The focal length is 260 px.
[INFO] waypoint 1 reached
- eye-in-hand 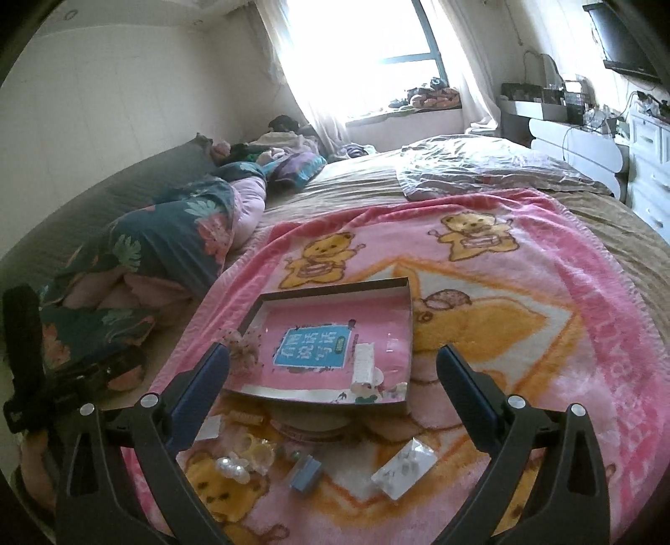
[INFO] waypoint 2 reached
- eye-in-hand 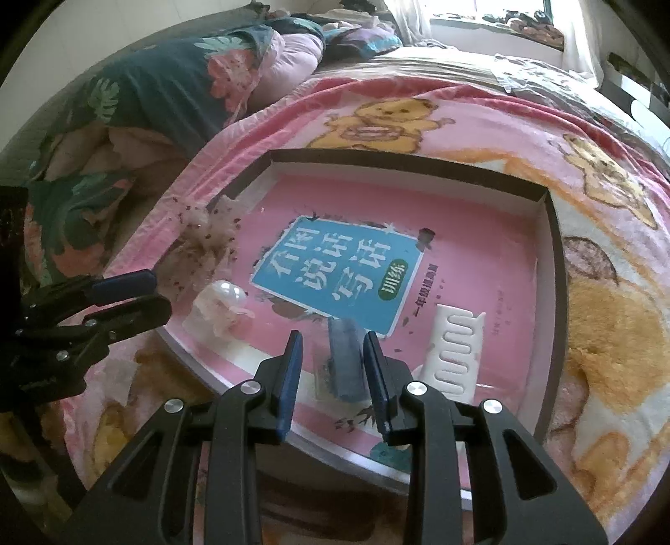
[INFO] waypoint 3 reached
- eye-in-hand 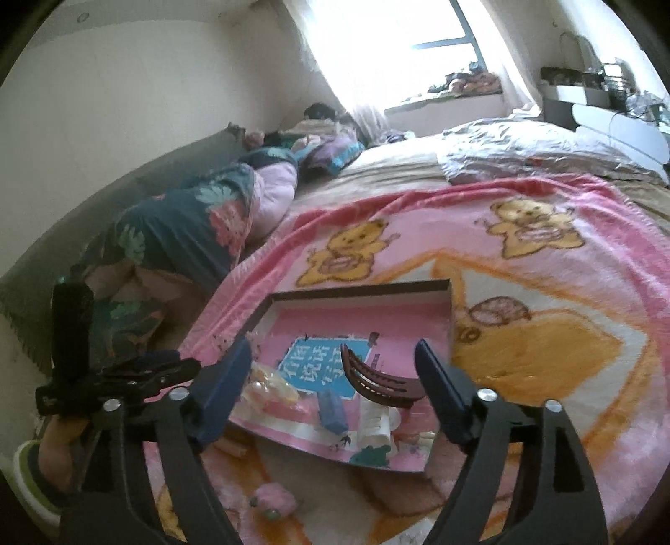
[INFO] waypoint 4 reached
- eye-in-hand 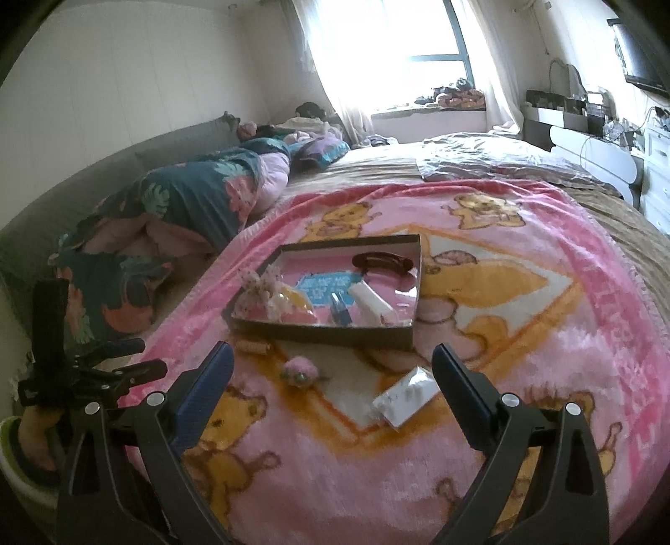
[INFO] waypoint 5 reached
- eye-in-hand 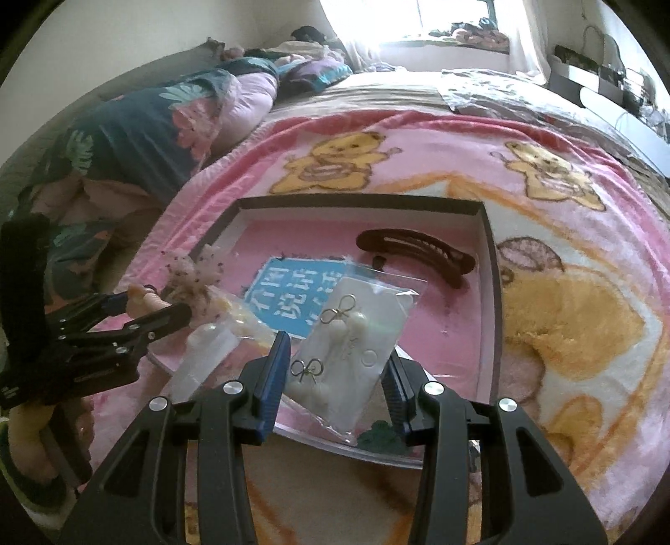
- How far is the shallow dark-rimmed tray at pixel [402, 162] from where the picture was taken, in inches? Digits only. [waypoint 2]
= 8
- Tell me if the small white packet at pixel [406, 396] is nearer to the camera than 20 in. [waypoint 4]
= Yes
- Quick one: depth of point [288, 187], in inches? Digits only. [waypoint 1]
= 51
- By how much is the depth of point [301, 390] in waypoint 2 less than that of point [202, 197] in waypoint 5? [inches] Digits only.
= 11
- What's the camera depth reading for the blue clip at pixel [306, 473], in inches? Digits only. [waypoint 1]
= 8
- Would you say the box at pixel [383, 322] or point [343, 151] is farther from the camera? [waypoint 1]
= point [343, 151]
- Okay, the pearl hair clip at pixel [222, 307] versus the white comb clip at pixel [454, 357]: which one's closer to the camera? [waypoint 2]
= white comb clip
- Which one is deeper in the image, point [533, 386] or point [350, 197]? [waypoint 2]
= point [350, 197]
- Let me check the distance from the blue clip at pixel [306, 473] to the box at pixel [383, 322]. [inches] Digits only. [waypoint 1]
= 10
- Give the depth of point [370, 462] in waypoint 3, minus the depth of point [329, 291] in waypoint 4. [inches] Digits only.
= -9
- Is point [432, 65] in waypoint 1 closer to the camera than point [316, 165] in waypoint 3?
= No
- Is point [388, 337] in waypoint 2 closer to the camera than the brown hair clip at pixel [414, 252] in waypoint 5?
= Yes
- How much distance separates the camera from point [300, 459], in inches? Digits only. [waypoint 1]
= 9
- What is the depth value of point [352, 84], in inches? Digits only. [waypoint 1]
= 92
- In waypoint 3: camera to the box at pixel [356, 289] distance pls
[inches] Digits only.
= 14
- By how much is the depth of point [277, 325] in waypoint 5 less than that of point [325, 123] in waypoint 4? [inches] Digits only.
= 76
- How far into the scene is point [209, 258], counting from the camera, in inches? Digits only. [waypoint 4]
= 29
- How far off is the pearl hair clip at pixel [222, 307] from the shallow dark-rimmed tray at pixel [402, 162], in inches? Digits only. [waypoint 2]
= 8
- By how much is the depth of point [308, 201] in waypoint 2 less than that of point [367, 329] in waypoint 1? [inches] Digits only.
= 6
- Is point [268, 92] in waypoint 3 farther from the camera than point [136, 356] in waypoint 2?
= Yes
